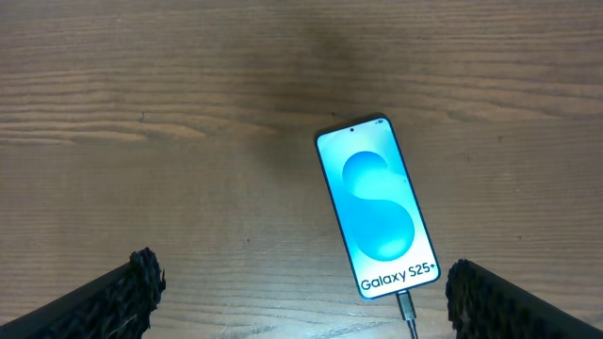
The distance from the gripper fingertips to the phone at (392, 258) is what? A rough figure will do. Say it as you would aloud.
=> twenty centimetres
